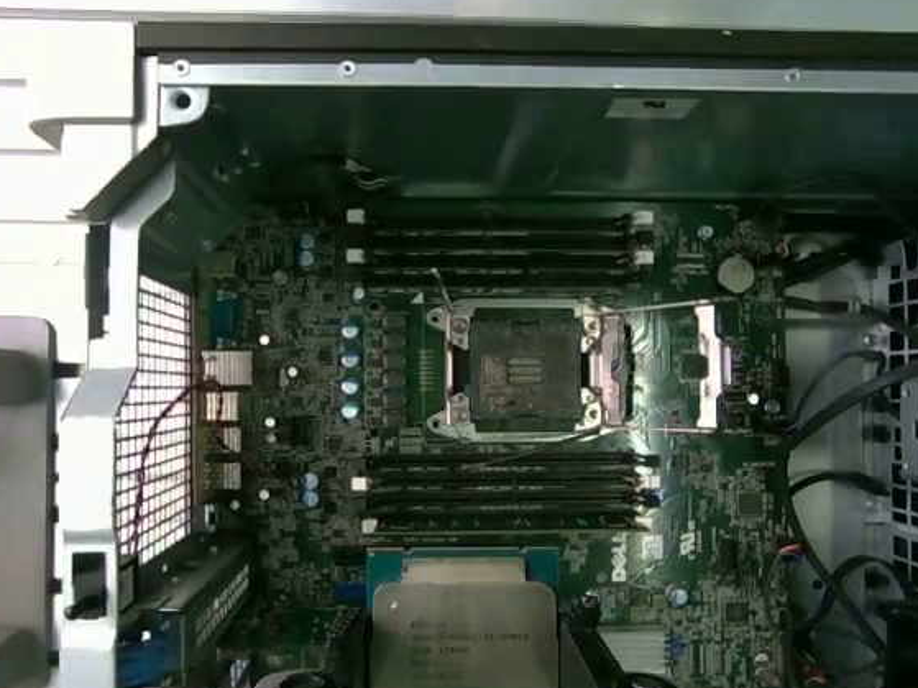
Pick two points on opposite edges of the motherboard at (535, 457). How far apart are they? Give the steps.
Actual size ≈ 29.8 cm
Opposite edges: (211, 457), (774, 457)
Size in pixels = 774 - 211 = 563 px
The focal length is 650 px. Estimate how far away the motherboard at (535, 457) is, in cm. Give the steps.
Depth = focal length × actual size / size in pixels = 650 × 29.8 / 563 = 34.4 cm
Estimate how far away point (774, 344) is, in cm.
35.2
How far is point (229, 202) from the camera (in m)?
0.271
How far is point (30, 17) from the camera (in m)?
0.360
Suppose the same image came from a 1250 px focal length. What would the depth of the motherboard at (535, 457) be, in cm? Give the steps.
Depth = focal length × actual size / size in pixels = 1250 × 29.8 / 563 = 66.2 cm
